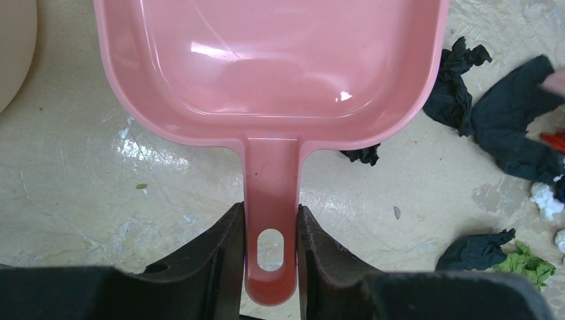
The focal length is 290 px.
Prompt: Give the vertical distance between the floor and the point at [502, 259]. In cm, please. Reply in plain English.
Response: Its height is 2.0 centimetres.

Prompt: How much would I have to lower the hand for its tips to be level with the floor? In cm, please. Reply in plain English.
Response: The tips are 8.6 centimetres up.

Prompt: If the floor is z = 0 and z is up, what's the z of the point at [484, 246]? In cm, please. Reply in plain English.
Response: It's 1.8 centimetres up.

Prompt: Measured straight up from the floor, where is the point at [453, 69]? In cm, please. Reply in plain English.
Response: Its height is 2.2 centimetres.

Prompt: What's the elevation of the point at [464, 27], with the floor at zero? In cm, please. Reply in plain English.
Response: It's 0.0 centimetres up.

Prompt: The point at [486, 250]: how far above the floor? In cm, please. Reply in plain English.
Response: It's 1.7 centimetres up.

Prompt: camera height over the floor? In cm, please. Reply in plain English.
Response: It's 22.2 centimetres up.

